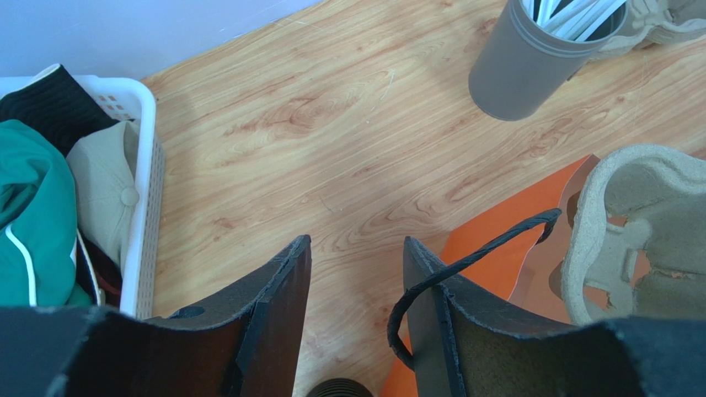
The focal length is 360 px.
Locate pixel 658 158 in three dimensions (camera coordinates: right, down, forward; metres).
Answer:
(0.142, -0.021, 0.168)

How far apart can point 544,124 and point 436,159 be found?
158mm

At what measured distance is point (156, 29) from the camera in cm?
43.4

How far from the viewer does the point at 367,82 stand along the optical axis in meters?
0.491

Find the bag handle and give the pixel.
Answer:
[503, 239]

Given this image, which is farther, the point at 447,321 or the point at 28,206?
the point at 28,206

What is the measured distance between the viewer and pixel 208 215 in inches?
17.49

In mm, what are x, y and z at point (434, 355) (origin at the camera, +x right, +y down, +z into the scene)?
(18, 37, 85)

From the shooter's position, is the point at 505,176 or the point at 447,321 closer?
the point at 447,321

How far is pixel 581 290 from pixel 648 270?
0.279ft

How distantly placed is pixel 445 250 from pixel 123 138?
1.186ft

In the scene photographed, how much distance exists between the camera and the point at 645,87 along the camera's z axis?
1.628 feet

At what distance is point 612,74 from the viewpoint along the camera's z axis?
50.1 cm

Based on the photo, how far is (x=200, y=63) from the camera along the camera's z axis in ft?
1.623

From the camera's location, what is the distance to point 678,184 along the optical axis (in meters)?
0.171

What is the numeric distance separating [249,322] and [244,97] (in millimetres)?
466

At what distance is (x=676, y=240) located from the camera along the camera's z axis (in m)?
0.195
